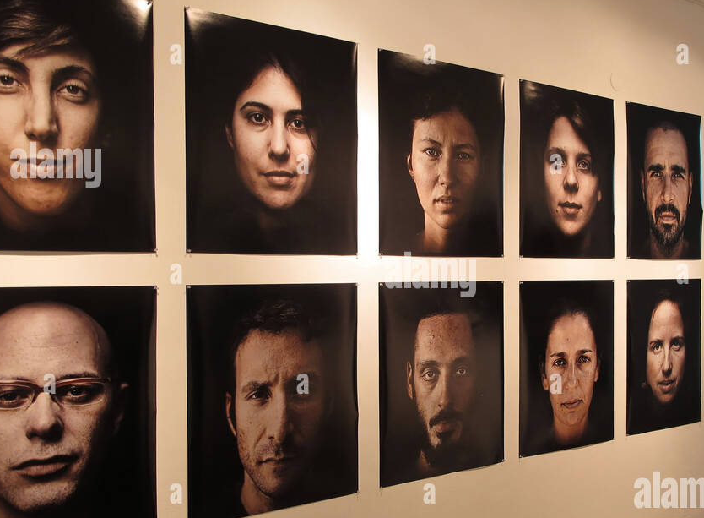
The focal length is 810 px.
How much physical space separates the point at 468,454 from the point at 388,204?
1.30 meters

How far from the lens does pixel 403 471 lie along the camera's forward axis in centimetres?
367

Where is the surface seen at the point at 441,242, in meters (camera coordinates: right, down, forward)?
(0.43, -0.08, 3.87)

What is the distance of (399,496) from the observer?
12.0ft

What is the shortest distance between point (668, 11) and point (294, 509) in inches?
154

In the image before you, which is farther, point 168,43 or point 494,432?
point 494,432

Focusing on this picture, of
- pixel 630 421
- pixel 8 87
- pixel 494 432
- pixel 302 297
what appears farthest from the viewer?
pixel 630 421

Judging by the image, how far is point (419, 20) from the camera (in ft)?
12.6

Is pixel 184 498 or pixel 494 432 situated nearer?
pixel 184 498

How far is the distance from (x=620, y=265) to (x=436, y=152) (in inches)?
63.1

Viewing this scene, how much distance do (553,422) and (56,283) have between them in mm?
2703

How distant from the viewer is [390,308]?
3.69 metres

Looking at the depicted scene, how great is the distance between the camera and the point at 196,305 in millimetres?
3103

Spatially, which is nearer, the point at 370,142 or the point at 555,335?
the point at 370,142

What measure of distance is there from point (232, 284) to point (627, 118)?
2.85 metres

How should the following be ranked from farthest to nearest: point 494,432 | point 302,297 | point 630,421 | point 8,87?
1. point 630,421
2. point 494,432
3. point 302,297
4. point 8,87

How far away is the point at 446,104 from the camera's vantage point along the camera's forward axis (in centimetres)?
391

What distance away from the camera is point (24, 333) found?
2.73 m

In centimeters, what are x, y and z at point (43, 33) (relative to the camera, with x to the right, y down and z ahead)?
(-100, -73, 282)

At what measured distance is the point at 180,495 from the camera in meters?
3.03

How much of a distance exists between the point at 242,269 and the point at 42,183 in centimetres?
78

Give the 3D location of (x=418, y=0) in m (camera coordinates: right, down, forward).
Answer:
(0.31, -1.19, 3.83)

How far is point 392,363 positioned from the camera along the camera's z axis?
12.1 ft
